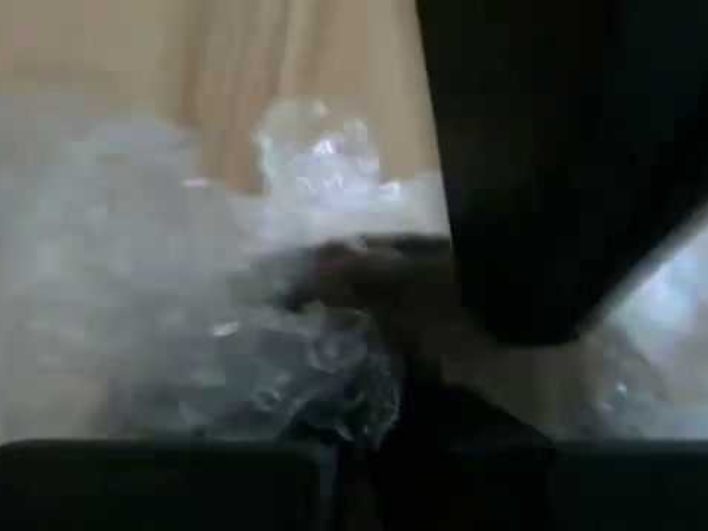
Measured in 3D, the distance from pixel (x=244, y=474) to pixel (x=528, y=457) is 2 cm.
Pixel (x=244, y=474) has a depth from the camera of 3 cm.
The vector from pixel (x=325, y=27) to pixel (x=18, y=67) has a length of 7 cm.
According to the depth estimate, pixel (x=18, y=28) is 11 cm from the camera.
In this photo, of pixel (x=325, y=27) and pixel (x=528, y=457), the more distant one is pixel (x=325, y=27).
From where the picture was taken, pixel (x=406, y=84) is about 13 cm away.
